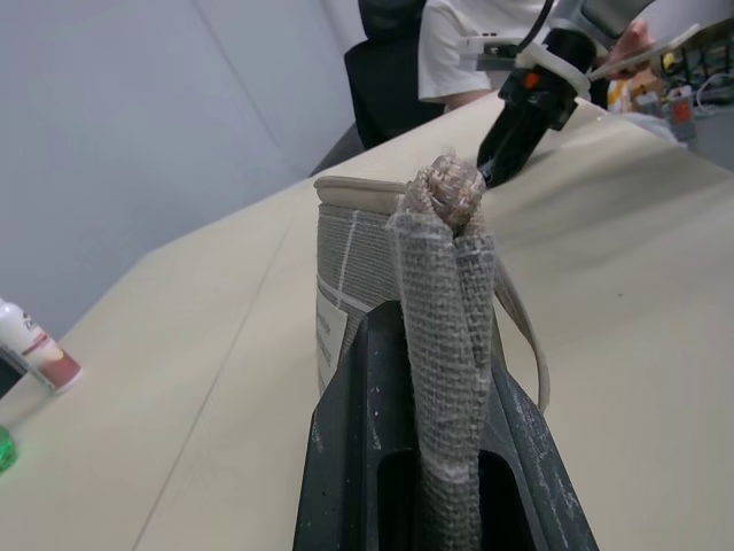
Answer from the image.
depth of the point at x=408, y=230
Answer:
2.5 inches.
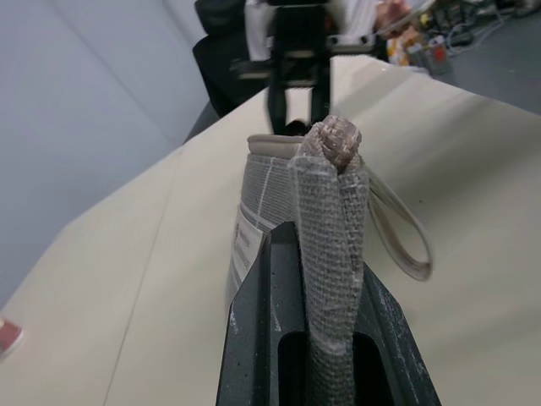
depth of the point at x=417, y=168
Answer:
10.0 inches.
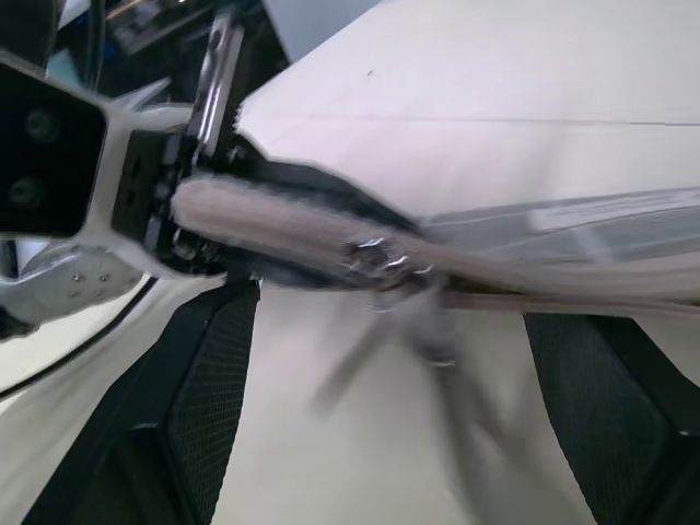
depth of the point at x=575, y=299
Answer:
2.8 inches.
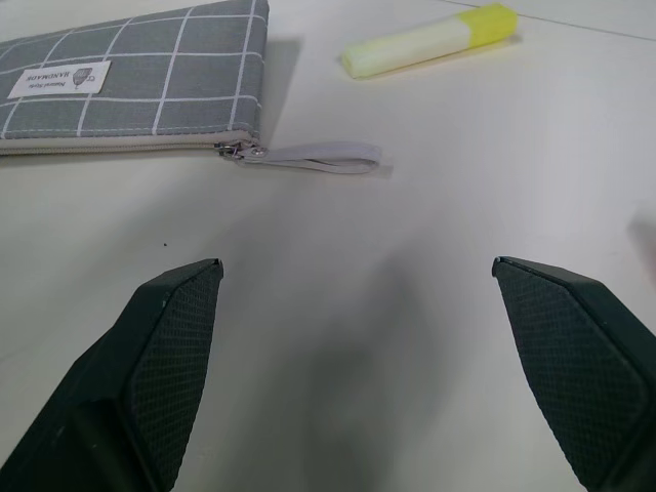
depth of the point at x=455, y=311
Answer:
5.6 inches.
